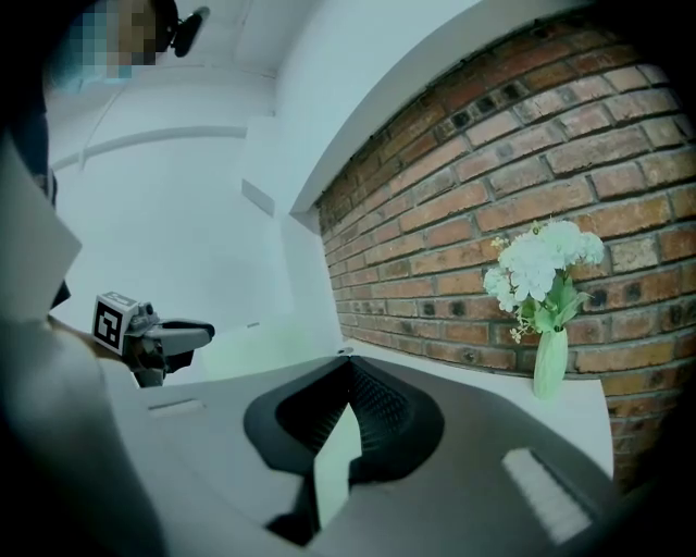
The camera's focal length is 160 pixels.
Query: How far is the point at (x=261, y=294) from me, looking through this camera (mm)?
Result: 737 millimeters.
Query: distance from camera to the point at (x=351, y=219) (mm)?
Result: 596 millimeters.
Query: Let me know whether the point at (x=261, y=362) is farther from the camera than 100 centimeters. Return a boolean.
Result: False
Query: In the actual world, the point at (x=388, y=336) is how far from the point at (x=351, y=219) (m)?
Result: 0.443 meters.
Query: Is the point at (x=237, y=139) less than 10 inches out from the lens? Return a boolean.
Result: False
